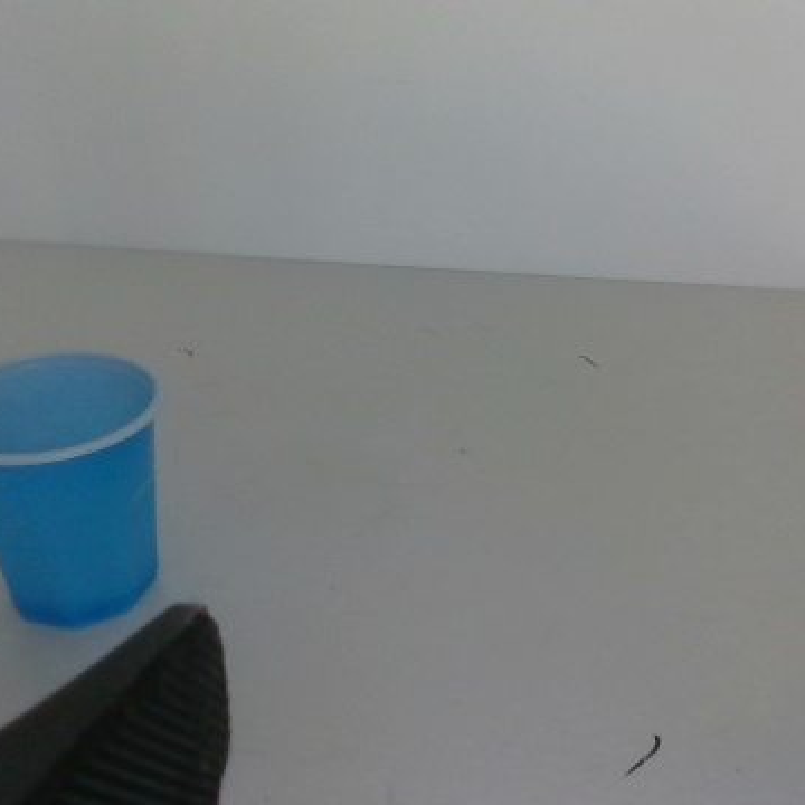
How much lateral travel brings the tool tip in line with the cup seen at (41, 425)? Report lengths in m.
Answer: Just about 0.164m left.
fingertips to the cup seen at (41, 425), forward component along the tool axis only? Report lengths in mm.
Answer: About 232mm.
